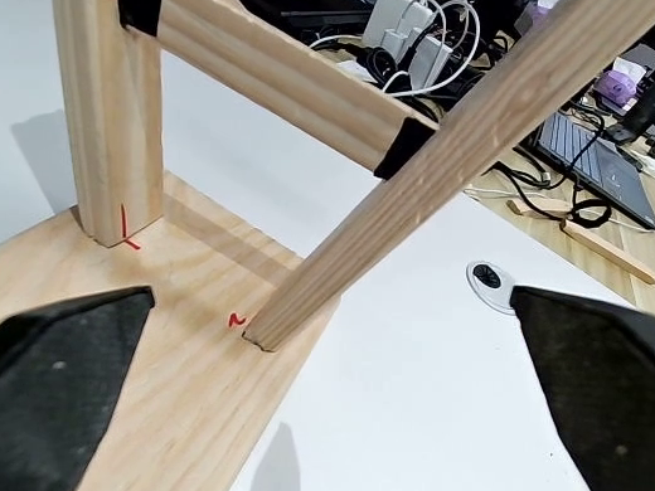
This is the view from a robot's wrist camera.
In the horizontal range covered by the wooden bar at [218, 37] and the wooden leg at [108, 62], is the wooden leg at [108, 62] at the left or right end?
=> Left
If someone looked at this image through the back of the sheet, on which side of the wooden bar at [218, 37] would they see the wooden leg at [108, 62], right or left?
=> Right
